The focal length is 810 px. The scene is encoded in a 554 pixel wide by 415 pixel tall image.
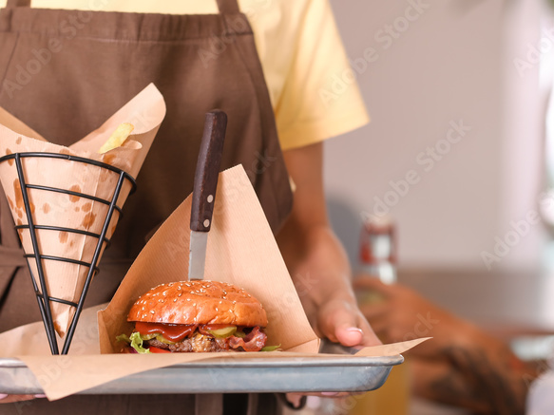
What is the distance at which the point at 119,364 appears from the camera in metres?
0.61

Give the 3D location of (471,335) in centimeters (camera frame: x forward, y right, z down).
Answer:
(159, 38, 25)

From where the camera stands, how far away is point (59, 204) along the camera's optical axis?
707 mm

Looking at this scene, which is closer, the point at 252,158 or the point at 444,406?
the point at 252,158

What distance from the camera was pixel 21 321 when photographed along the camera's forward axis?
0.87 m

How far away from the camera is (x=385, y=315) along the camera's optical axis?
1.49m

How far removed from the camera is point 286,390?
65 cm

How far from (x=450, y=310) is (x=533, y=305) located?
28 centimetres

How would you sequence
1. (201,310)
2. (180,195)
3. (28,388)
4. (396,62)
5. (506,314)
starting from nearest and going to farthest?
(28,388)
(201,310)
(180,195)
(506,314)
(396,62)

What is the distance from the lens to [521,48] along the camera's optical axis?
3.86m

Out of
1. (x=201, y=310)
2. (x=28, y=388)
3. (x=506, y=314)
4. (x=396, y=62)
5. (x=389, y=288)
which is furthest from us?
(x=396, y=62)

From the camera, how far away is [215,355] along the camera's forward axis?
0.63m

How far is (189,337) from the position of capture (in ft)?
2.57

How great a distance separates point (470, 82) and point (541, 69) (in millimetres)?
361

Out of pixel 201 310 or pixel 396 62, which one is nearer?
pixel 201 310

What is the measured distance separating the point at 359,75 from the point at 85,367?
10.9 ft

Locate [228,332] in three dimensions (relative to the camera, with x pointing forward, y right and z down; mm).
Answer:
(782, -46, 120)

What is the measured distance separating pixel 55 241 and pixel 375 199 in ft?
10.5

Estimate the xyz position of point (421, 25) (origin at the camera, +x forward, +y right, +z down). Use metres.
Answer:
(3.82, 0.68, -0.86)

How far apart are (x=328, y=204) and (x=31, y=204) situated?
298 centimetres

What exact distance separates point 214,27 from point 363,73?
294 cm

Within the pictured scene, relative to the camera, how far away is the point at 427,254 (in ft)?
12.8

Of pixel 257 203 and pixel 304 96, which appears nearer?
pixel 257 203
